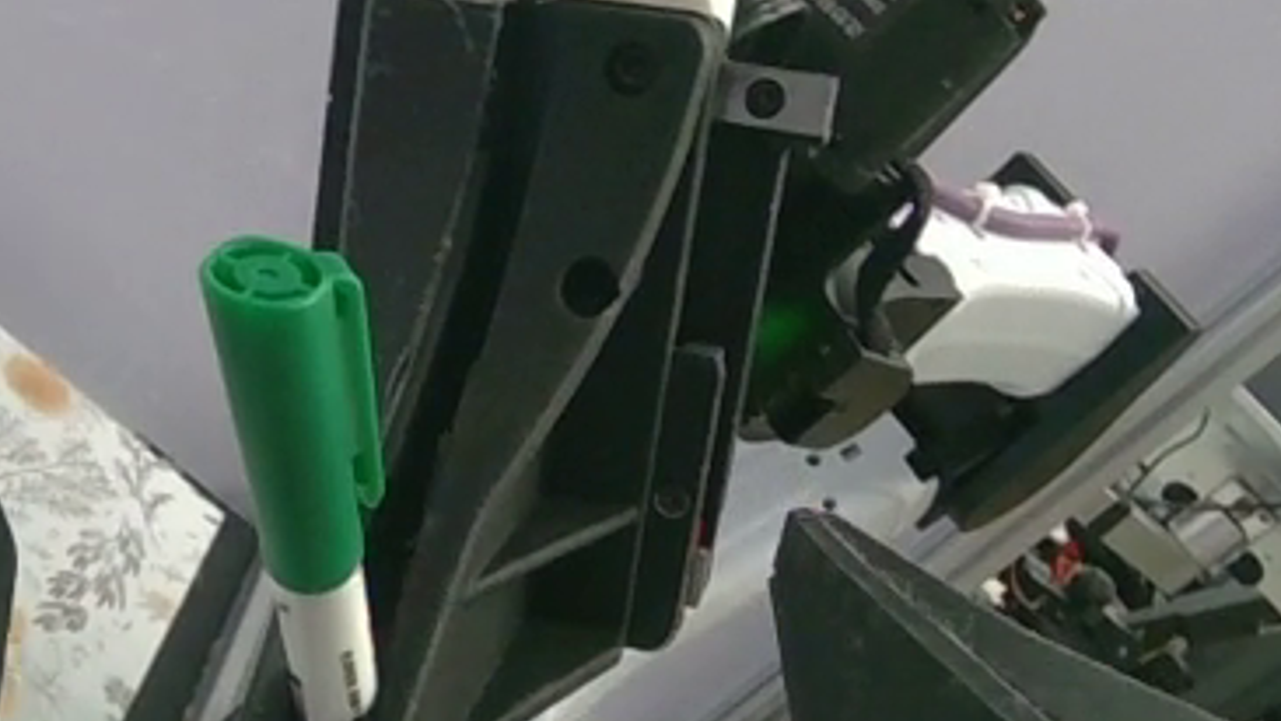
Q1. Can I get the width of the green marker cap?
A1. 0.014 m

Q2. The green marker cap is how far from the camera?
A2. 0.138 m

